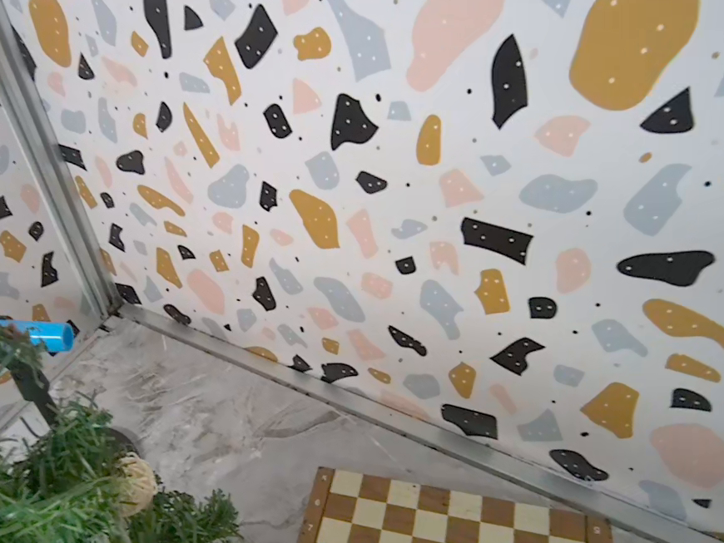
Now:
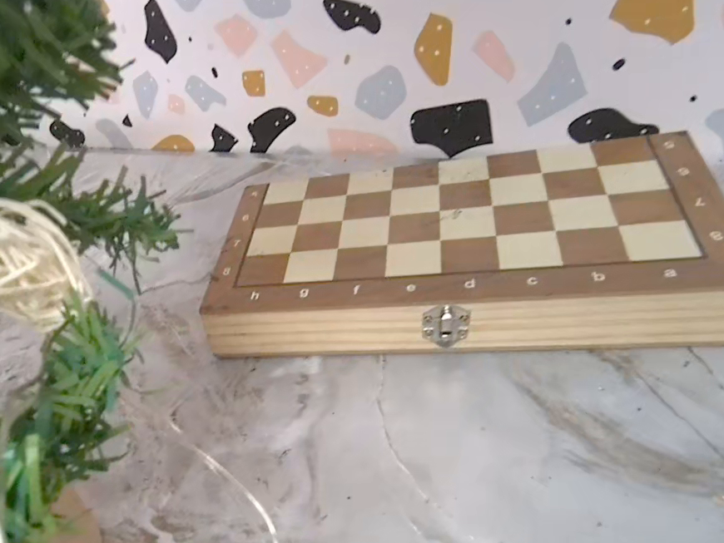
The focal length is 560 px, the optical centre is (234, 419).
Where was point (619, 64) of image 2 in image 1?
[585, 434]
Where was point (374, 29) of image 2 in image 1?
[422, 354]
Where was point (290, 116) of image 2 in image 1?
[354, 372]
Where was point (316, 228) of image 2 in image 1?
[364, 531]
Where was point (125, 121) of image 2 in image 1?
[226, 326]
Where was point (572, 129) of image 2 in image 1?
[552, 453]
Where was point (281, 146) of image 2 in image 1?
[344, 384]
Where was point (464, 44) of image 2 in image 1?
[483, 384]
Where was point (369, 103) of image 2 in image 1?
[413, 387]
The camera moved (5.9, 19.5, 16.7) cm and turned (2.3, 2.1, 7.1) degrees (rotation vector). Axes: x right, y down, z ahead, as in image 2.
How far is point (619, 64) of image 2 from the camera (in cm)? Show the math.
Same point in image 1: (585, 434)
Lens distortion: small, but non-square pixels can throw off triangulation
Depth by eye ≈ 33.8 cm
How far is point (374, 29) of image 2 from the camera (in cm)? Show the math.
Same point in image 1: (422, 354)
Lens distortion: small, but non-square pixels can throw off triangulation
Depth by eye ≈ 39.1 cm
